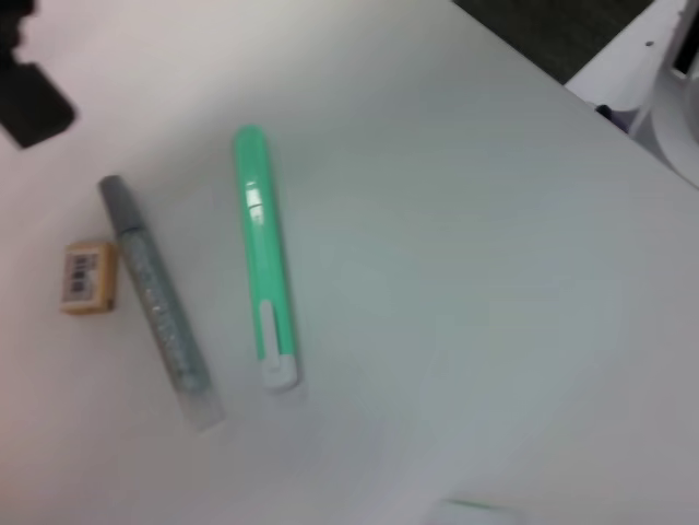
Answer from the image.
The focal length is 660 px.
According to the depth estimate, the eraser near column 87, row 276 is three hundred ten millimetres from the camera.
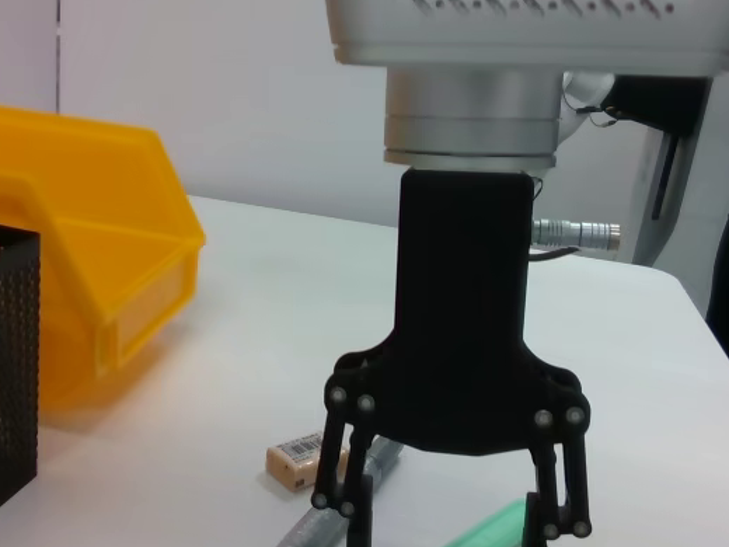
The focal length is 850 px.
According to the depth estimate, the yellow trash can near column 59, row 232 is three hundred sixty-five millimetres from the camera.
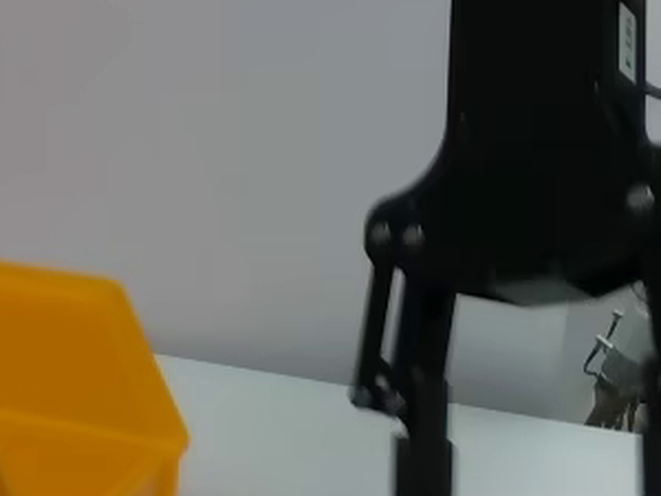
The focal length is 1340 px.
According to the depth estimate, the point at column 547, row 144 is three hundred sixty-four millimetres from the camera.
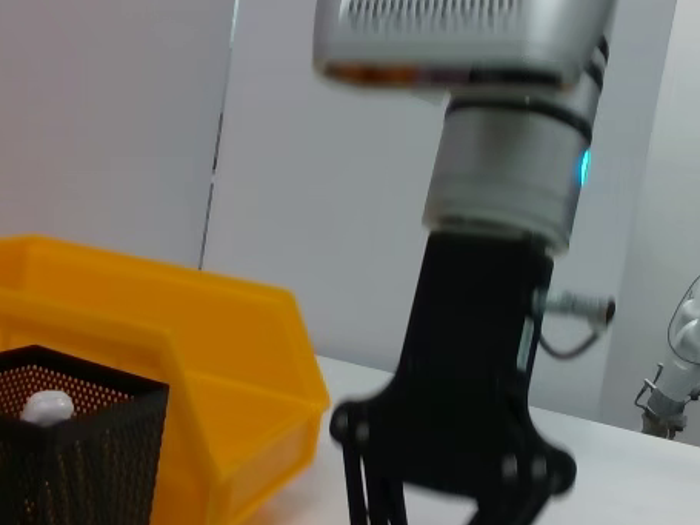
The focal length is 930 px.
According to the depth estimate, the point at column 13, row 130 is six hundred forty-three millimetres from the camera.
